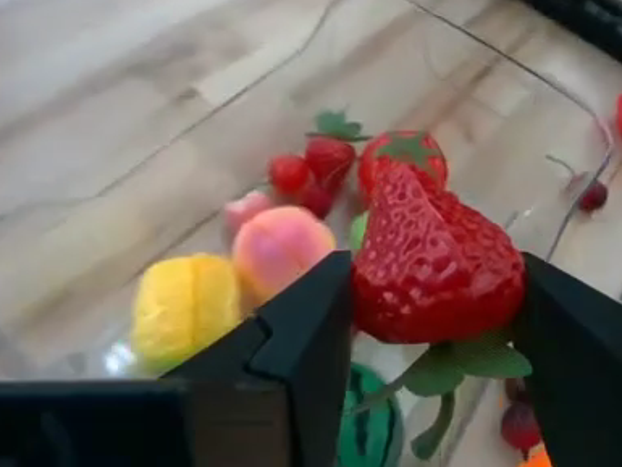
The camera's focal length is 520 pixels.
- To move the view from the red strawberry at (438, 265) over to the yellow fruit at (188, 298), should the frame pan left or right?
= left
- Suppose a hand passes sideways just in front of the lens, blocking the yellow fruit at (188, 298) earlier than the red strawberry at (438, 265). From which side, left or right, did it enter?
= left
